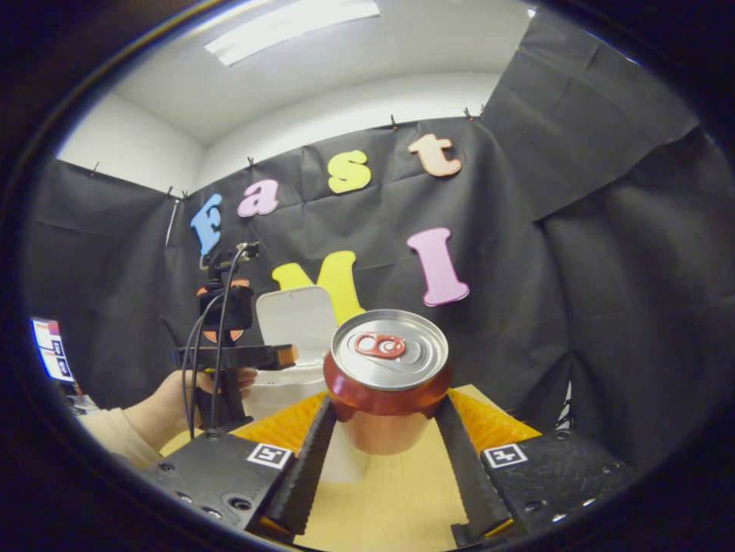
[INFO] held pop can in view: yes
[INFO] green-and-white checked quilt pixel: not in frame
[INFO] spatial distance the surface at 341,267 to the surface at 570,421: 126.7 cm
[INFO] the surface at 294,262 distance to camera: 94.7 cm
